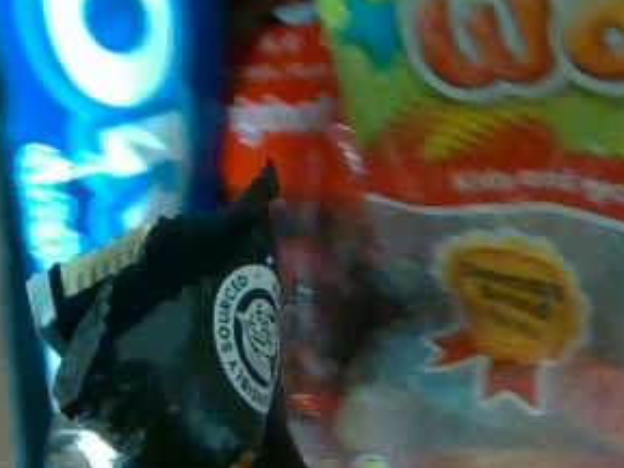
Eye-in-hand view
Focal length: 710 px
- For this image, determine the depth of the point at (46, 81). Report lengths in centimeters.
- roughly 10.5 centimeters
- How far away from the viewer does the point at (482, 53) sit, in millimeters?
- roughly 88 millimeters
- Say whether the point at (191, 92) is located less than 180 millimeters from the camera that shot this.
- yes
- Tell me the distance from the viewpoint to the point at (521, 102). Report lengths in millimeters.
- roughly 90 millimeters
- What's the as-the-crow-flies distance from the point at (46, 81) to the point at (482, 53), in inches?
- roughly 2.5 inches
